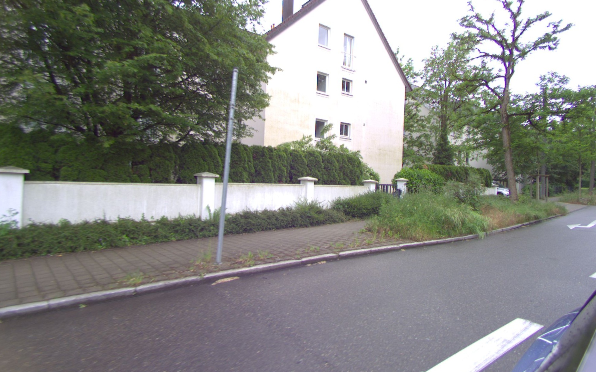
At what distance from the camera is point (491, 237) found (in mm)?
9078

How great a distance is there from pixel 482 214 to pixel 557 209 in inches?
332

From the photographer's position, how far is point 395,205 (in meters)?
9.04

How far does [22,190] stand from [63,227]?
964 mm

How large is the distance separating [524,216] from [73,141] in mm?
14395

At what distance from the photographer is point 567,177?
50714 mm

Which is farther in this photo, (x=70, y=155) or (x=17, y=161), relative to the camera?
(x=70, y=155)

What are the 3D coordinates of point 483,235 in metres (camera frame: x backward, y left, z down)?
(-9.20, -5.25, 1.36)

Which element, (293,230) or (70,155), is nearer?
(70,155)

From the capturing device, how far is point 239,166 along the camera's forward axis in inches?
380

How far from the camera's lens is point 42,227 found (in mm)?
5743

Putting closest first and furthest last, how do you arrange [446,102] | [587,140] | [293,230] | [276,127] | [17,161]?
1. [17,161]
2. [293,230]
3. [276,127]
4. [446,102]
5. [587,140]

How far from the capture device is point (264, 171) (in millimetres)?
10179

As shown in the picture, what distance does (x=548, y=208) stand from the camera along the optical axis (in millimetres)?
15038

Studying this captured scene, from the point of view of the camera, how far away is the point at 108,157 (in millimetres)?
7233

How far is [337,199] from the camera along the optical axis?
11925 mm

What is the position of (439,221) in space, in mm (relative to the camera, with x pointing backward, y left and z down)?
(-8910, -3876, 924)

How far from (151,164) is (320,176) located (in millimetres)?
6062

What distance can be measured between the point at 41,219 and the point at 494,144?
1859 cm

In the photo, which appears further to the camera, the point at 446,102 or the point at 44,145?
the point at 446,102

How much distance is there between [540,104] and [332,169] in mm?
10706

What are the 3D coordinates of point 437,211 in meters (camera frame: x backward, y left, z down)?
(-8.94, -3.83, 0.68)

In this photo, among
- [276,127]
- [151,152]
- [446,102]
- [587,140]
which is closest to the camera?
[151,152]
